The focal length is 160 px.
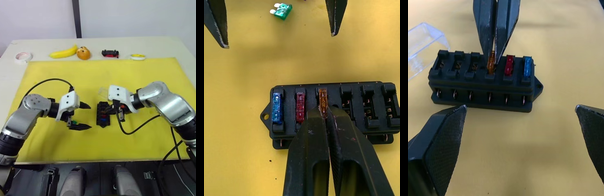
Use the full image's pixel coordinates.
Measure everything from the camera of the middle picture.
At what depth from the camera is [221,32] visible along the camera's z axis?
10.9 centimetres

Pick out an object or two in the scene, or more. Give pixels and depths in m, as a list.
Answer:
- blue fuse [277,107]: 0.109 m
- green fuse [281,10]: 0.159 m
- small orange fuse [321,98]: 0.108 m
- black rectangular plastic fuse box [334,95]: 0.116 m
- red fuse [300,107]: 0.110 m

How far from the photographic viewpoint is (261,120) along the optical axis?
0.424ft

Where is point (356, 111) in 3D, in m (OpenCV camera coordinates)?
(0.039, 0.010, 0.111)

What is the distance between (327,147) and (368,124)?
0.182 ft

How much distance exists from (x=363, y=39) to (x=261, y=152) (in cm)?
13.8

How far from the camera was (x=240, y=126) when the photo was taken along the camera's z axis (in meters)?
0.13

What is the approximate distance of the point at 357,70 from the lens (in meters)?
0.14

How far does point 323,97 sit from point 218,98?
0.09m

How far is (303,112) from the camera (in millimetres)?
109

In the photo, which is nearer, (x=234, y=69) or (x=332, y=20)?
(x=332, y=20)

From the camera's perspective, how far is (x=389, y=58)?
0.14 m

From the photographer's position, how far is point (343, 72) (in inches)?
5.66

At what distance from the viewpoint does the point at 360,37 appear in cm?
15.2

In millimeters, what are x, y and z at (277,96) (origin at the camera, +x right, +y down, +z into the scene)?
(-16, -1, 112)

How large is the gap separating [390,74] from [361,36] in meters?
0.05
